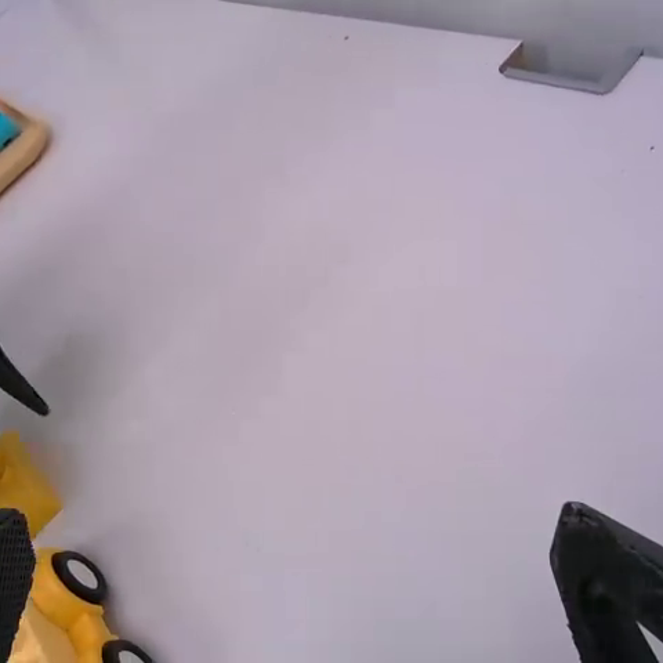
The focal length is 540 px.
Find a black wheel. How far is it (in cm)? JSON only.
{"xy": [78, 572], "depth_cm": 22.9}
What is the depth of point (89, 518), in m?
0.260
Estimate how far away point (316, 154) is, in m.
0.333
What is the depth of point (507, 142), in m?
0.281
